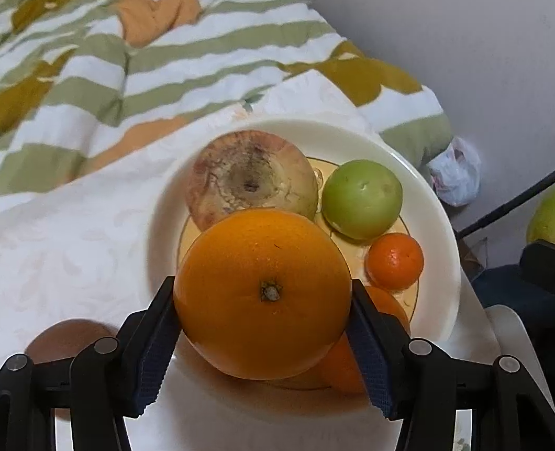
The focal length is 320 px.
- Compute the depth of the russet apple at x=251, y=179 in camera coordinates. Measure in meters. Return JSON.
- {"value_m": 0.159}
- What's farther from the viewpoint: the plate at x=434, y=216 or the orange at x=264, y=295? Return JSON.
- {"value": "plate"}
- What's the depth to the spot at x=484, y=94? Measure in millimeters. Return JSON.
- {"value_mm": 543}
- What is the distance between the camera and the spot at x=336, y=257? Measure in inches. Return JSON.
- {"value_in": 3.9}
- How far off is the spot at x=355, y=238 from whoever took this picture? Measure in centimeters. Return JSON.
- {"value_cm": 20.3}
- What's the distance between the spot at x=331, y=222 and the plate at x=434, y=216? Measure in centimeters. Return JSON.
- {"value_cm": 7.6}
